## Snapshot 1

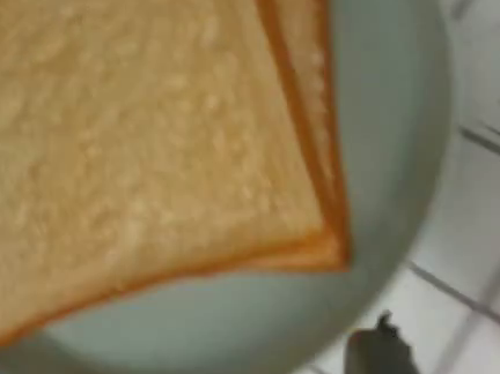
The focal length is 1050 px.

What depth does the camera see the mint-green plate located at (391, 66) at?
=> Approx. 29.8 centimetres
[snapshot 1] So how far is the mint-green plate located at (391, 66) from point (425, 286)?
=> Approx. 6.1 centimetres
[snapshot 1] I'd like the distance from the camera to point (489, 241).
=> Approx. 29.2 centimetres
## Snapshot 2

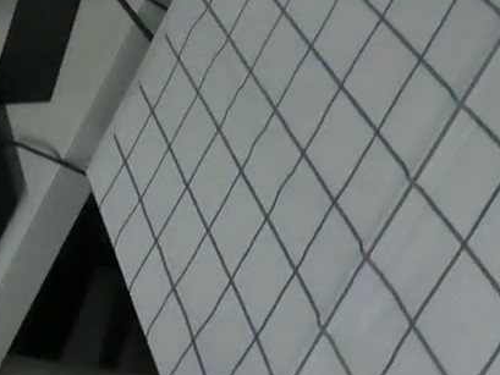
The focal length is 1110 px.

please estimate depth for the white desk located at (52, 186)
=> Approx. 80.7 centimetres
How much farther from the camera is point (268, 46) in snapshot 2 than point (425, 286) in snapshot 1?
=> 38.0 centimetres
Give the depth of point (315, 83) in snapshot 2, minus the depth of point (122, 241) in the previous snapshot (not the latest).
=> 32.3 centimetres
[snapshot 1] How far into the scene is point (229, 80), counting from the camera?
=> Approx. 28.0 centimetres
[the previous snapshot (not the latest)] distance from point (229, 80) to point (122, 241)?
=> Approx. 5.4 centimetres
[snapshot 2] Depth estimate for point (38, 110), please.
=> Approx. 87.8 centimetres
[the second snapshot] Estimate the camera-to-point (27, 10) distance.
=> Approx. 95.1 centimetres
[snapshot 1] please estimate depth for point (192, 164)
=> Approx. 28.3 centimetres
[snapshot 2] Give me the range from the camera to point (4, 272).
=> Approx. 80.2 centimetres
